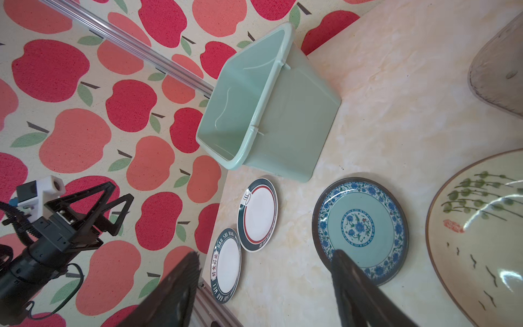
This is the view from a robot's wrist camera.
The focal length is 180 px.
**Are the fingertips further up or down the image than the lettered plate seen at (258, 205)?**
The fingertips are further down in the image.

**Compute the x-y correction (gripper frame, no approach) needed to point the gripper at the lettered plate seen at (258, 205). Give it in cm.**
Move 1.1 centimeters left and 26.2 centimeters down.

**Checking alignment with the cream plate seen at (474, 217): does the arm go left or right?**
It's right for the cream plate seen at (474, 217).

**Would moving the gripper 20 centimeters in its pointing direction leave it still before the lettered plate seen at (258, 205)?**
Yes

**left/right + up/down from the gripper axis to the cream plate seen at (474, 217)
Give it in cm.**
Go 23.3 centimeters right and 5.9 centimeters down.

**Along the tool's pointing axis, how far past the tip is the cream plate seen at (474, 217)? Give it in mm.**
About 86 millimeters along the axis.

